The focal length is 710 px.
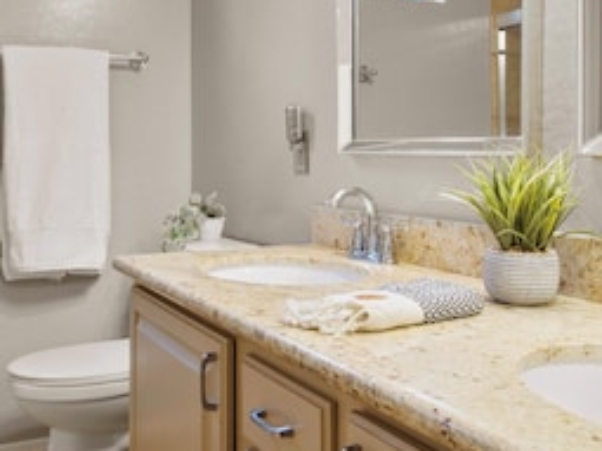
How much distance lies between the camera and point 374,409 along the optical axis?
853 mm

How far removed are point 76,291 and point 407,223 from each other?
1486 millimetres

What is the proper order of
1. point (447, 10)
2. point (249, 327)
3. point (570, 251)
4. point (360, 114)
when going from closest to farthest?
1. point (249, 327)
2. point (570, 251)
3. point (447, 10)
4. point (360, 114)

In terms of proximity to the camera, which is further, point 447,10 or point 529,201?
point 447,10

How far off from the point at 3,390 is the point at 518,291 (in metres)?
2.01

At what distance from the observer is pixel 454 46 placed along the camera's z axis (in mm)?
1559

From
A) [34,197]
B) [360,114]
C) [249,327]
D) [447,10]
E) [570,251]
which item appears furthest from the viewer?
[34,197]

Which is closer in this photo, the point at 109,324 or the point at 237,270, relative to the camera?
the point at 237,270

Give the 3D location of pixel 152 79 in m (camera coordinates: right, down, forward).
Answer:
(-0.58, -0.57, 2.71)

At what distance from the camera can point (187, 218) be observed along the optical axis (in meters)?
2.44

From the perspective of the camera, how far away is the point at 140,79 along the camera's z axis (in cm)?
268

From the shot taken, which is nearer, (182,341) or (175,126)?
(182,341)

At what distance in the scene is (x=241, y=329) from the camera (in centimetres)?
108

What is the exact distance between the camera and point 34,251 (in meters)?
2.45

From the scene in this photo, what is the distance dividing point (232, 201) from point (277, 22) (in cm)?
65

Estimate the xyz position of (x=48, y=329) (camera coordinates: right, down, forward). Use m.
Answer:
(-0.93, 0.38, 2.58)

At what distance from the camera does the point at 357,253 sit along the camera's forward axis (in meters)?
1.70

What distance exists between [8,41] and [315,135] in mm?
1212

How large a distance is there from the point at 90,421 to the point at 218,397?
1.00 meters

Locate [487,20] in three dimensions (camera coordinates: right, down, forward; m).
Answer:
(0.38, -0.42, 1.46)

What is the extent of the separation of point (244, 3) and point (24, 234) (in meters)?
1.11

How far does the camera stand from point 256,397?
1112 mm

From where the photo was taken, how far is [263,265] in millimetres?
1685
